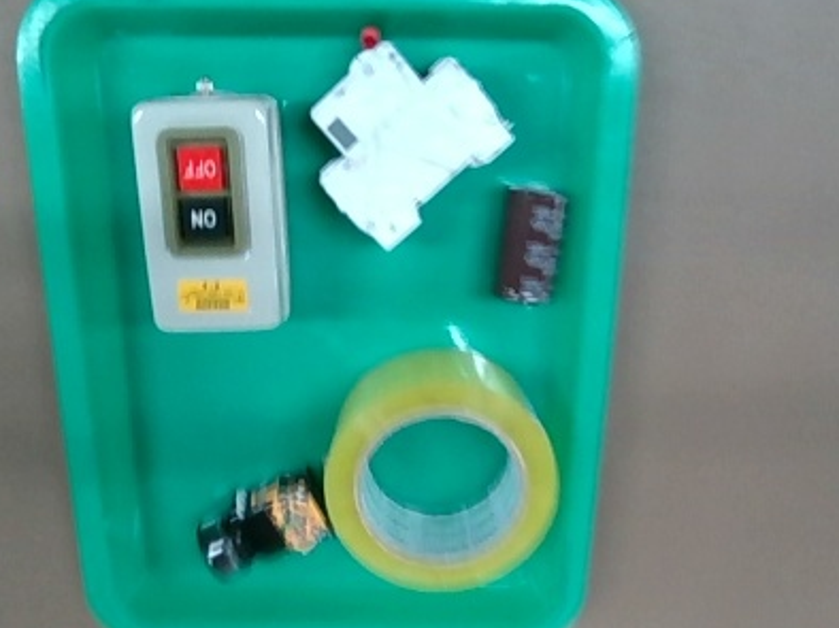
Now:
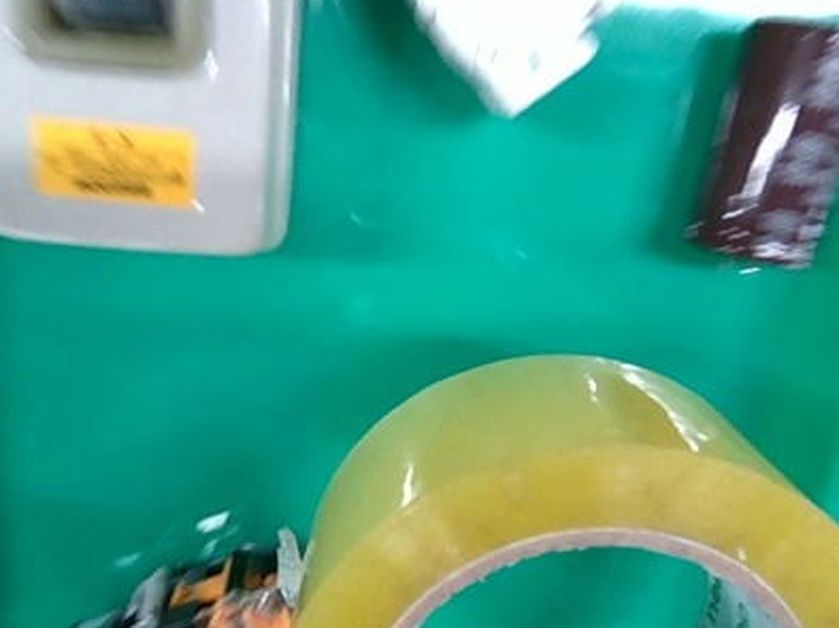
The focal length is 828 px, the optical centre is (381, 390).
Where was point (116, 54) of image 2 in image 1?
[210, 251]
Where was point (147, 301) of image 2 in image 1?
[224, 348]
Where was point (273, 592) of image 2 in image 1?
[302, 492]
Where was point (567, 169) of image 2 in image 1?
[428, 262]
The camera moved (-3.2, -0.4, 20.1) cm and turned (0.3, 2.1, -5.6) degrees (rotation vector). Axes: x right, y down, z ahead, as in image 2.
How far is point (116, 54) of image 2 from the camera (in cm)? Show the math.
Match in image 1: (210, 251)
Lens distortion: small
Without the rotation = (210, 251) rotated by (-0.3, -2.1, 5.6) degrees = (193, 237)
Parallax in y = 237 - 54 = 183 px
Pixels from centre = 237 - 390 = -153 px
Depth = (focal length * move down - pixels from centre * move ahead) / parallax = (828 * (-0.4) - (-153) * 20.1) / 183 = (-331.2 - (-3075.3)) / 183 = 2744.1 / 183 = 15.0 cm
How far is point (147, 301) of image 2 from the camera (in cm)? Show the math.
Match in image 1: (224, 348)
Lens distortion: small
Without the rotation = (224, 348) rotated by (-0.3, -2.1, 5.6) degrees = (197, 335)
Parallax in x = 197 - 147 = 50 px
Pixels from centre = 197 - 381 = -184 px
Depth = (focal length * move right - pixels from centre * move ahead) / parallax = (828 * (-3.2) - (-184) * 20.1) / 50 = (-2649.6 - (-3698.4)) / 50 = 1048.8 / 50 = 21.0 cm
